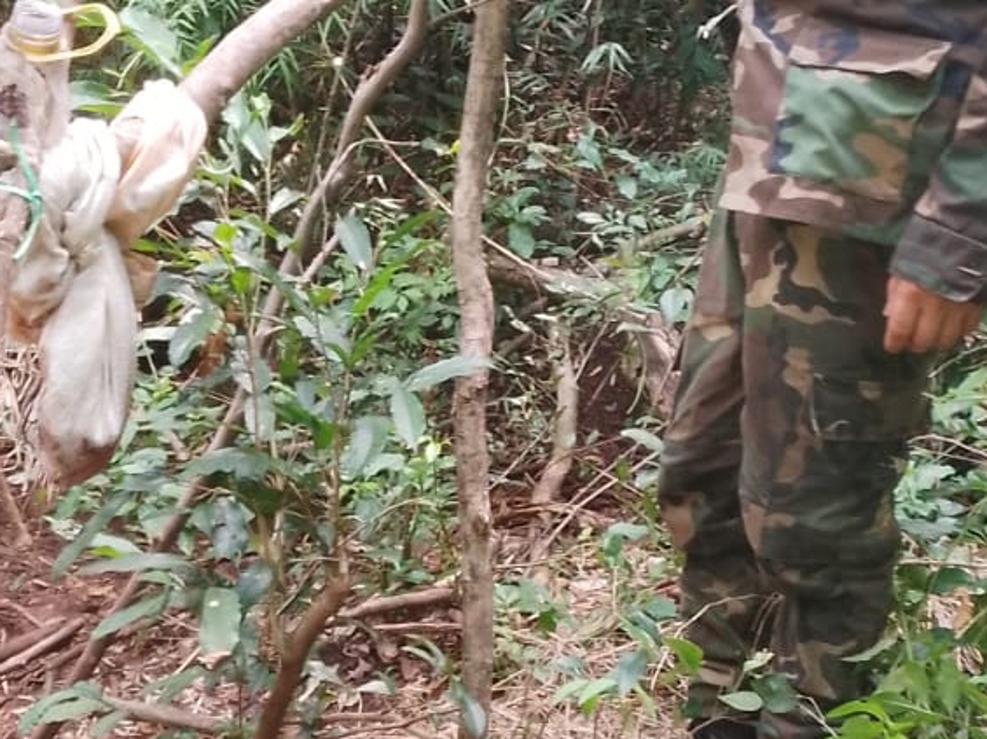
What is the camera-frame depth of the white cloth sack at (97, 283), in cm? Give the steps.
Opposite edges: (164, 79), (48, 480)
Actual size across the line of sight ≈ 32.1 cm
Size in pixels = √((164 − 48)² + (480 − 79)²) = 417 px
Focal length ≈ 1560 px
Depth = focal length × actual size ÷ size in pixels = 1560 × 32.1 ÷ 417 = 120.1 cm
